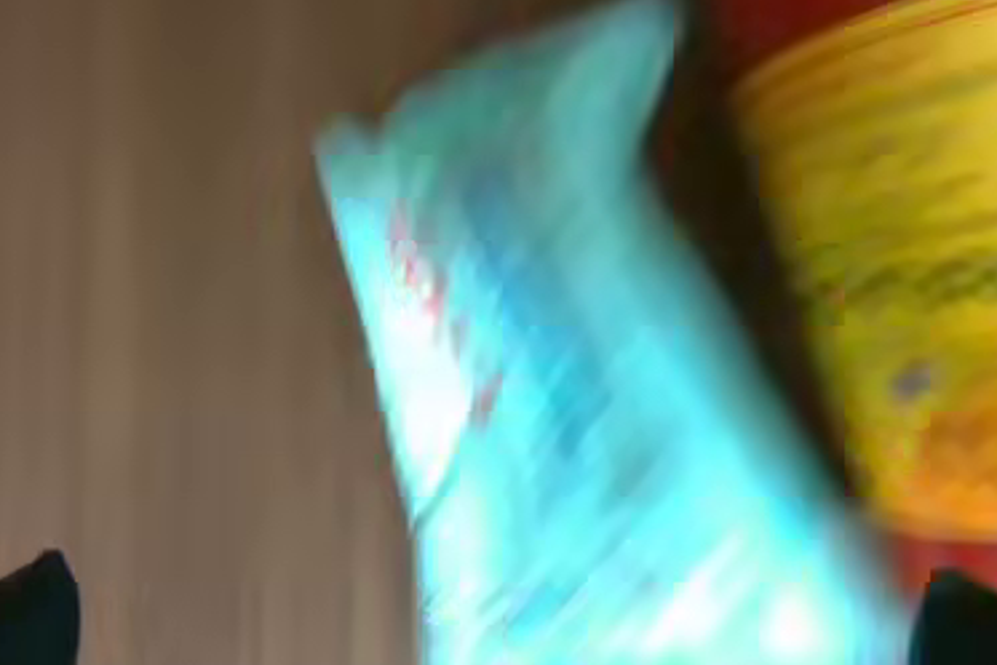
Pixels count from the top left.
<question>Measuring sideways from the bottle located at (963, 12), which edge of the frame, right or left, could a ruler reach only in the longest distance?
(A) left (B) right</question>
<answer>(A)</answer>
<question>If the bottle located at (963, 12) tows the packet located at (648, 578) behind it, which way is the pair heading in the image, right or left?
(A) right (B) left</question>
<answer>(A)</answer>
